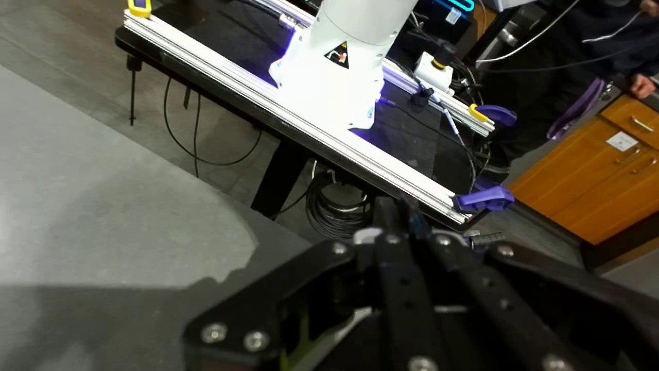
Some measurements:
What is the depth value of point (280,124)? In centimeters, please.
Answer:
54.4 centimeters or so.
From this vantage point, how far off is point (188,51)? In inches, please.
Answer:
Depth: 20.5 inches.
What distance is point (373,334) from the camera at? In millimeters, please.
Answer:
It's 88 millimeters away.
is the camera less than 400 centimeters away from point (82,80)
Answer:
Yes
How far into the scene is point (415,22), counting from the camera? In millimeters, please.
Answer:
Approximately 863 millimeters.
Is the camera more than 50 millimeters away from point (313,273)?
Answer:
Yes
